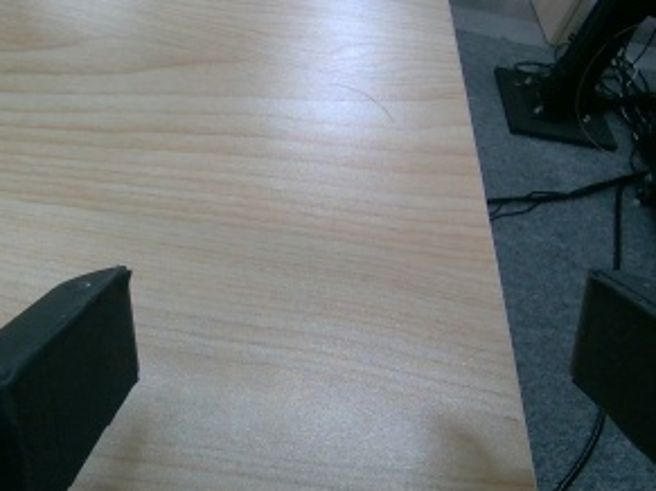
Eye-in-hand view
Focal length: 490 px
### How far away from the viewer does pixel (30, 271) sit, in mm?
Approximately 119 mm

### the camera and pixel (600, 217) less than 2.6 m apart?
Yep

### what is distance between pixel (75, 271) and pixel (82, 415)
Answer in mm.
Approximately 61 mm

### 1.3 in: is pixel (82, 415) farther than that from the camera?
Yep

